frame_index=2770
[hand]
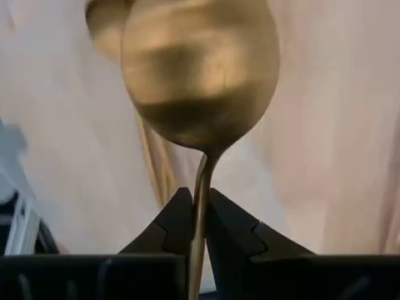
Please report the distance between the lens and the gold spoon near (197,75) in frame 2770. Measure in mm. 73
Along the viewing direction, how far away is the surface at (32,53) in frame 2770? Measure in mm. 207
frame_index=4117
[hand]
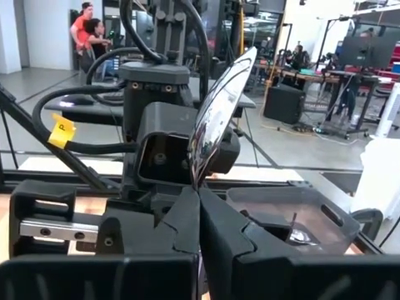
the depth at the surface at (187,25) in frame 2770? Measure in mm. 71
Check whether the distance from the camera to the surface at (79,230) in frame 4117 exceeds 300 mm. No
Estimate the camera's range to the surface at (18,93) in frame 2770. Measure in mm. 226
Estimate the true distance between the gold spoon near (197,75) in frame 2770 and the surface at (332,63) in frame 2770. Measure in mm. 137
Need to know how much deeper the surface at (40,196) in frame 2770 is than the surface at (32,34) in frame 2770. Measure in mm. 77
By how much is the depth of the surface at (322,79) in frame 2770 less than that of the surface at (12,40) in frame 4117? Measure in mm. 4486
